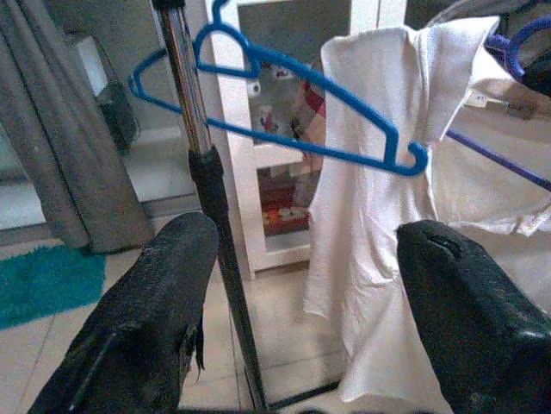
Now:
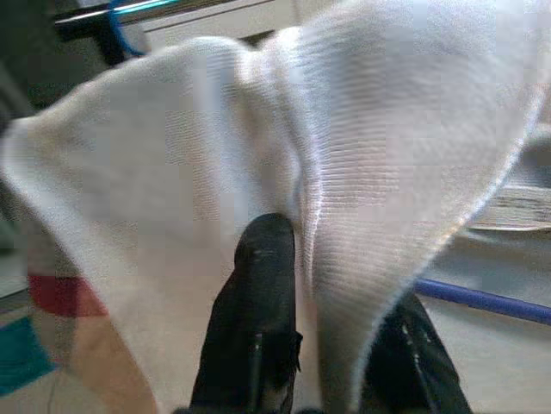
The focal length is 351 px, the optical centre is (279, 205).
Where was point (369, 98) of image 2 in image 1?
moved
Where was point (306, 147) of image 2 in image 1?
moved
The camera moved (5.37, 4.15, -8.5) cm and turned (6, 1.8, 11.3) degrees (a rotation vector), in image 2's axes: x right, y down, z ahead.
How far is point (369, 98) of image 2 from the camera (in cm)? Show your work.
Same point in image 1: it moved, so can't triangulate
Estimated depth ≈ 7.0 cm
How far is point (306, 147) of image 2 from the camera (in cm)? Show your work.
Same point in image 1: it moved, so can't triangulate
Estimated depth ≈ 7.9 cm
